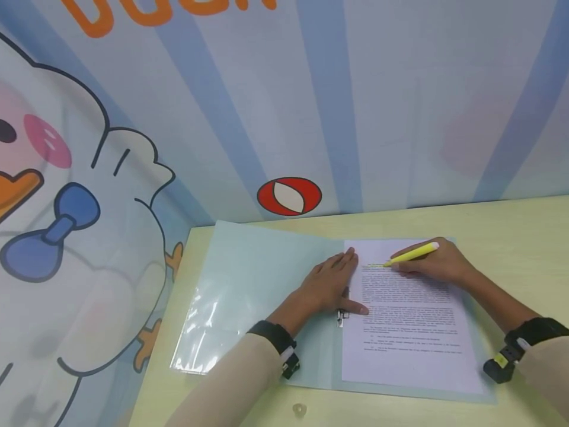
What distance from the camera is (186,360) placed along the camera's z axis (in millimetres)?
502

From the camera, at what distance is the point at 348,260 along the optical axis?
0.61 m

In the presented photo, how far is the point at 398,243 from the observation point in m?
0.63

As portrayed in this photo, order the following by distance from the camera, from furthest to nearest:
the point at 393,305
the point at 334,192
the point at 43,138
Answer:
1. the point at 334,192
2. the point at 393,305
3. the point at 43,138

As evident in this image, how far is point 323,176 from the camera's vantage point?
61.4 centimetres

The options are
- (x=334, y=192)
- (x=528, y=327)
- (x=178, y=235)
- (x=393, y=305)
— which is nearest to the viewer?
(x=528, y=327)

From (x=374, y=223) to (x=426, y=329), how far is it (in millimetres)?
264

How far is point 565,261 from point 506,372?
28.0cm

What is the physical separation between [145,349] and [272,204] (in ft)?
1.32

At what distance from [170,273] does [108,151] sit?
0.30 metres

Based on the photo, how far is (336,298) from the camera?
0.53 meters

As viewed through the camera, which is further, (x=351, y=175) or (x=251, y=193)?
(x=251, y=193)

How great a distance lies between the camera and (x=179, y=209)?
73.9cm

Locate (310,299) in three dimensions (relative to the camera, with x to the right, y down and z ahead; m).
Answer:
(0.042, 0.150, 0.484)

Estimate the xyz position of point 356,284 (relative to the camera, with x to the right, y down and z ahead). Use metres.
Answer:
(0.142, 0.155, 0.599)

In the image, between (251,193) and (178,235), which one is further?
(178,235)

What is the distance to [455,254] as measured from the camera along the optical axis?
0.51 m

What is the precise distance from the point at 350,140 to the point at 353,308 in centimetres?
33.3

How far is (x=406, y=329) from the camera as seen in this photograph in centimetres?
52.4

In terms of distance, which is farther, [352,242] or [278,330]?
[352,242]

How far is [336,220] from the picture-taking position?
720 mm

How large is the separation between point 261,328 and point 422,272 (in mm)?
298

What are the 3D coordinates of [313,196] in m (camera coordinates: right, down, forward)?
(0.065, -0.042, 0.676)
